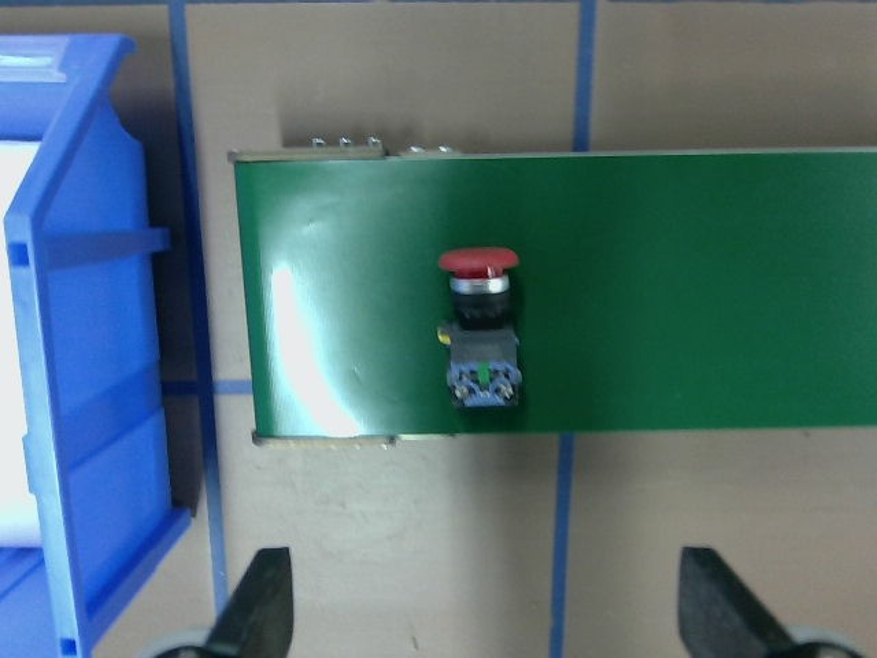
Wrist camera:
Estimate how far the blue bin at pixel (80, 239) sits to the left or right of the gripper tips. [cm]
18.4 centimetres left
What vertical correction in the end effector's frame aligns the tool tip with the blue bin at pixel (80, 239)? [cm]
8.5 centimetres up
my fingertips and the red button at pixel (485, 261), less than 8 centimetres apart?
no
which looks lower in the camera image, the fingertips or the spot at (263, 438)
the fingertips
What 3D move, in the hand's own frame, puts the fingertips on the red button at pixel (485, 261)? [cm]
0.8 centimetres right / 7.4 centimetres up / 17.3 centimetres forward
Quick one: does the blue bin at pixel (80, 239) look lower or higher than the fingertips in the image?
higher
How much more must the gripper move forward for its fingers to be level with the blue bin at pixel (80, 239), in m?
0.147 metres
